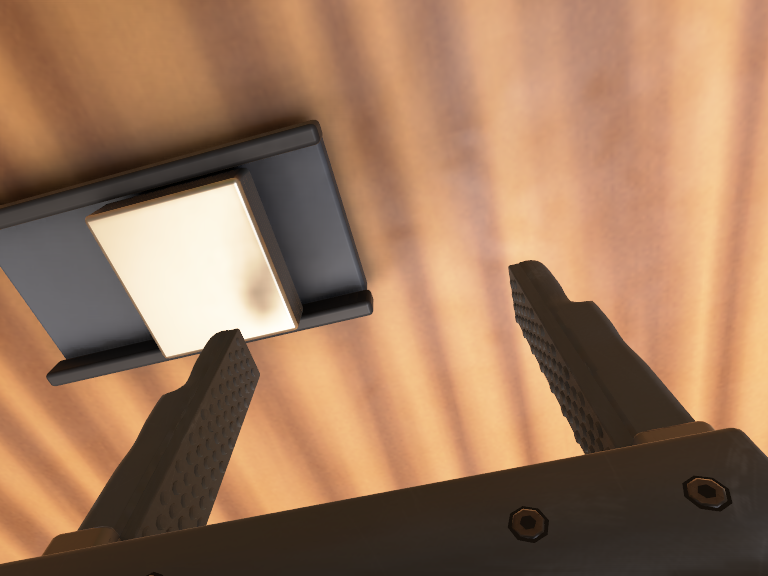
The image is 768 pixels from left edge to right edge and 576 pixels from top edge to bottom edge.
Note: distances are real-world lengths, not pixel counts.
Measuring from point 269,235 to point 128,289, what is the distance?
0.176 ft

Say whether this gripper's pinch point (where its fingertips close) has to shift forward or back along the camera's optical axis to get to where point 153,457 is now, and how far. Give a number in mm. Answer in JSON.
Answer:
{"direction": "back", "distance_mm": 49}

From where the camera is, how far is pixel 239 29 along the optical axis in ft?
0.525

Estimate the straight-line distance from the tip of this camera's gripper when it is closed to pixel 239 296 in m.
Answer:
0.053

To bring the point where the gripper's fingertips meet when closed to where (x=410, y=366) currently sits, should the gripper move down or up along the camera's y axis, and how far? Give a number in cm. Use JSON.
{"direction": "down", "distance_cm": 2.7}

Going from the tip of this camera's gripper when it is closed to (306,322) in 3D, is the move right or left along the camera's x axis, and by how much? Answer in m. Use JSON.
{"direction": "left", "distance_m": 0.029}

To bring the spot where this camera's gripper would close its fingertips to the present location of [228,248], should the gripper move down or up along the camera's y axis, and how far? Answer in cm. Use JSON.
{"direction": "up", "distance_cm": 2.5}

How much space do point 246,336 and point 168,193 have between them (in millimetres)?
58

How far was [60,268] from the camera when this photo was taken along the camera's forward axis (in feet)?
0.623

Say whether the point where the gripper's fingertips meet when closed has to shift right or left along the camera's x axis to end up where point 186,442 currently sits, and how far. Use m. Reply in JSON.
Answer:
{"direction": "left", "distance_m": 0.044}

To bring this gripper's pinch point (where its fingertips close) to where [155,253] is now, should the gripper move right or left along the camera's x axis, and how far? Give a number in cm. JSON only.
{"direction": "left", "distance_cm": 7.6}

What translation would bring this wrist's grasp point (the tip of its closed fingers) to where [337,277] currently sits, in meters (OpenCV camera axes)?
(-0.017, -0.016, 0.039)

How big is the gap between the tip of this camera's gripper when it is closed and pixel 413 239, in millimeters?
55

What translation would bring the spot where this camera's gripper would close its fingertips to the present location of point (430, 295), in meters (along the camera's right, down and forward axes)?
(0.023, -0.008, 0.056)

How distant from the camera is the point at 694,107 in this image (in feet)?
0.571

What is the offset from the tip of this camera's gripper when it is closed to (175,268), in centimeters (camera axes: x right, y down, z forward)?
(-7.0, -1.8, 1.0)

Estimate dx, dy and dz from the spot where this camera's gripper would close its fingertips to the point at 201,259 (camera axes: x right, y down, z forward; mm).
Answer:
(-61, -21, 9)

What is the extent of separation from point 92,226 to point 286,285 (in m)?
0.066

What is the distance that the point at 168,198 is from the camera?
0.501 ft

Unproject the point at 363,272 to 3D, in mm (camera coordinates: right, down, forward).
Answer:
(-9, -7, 200)
